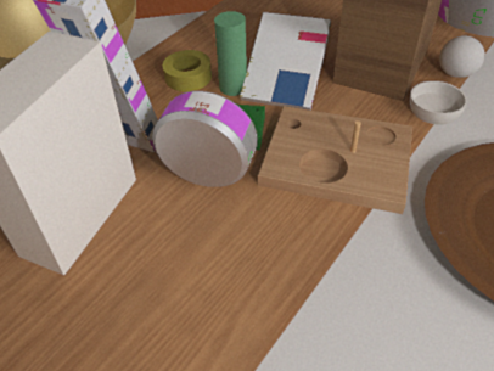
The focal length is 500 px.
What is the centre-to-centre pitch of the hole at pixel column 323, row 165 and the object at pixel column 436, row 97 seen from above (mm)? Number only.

149

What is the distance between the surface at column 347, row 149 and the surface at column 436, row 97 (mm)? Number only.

131

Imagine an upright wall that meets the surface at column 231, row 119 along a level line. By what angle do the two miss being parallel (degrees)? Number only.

51

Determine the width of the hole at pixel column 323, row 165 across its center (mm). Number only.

42

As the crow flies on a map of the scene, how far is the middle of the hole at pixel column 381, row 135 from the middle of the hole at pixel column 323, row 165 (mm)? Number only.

68

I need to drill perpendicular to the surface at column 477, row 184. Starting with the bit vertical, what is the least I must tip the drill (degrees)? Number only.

23

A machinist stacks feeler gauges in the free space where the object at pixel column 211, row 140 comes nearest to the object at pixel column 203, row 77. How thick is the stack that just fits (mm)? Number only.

99

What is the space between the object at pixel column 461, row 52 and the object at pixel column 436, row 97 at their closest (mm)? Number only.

24

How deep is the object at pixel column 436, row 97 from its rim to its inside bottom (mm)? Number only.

12

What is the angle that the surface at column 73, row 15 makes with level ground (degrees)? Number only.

75

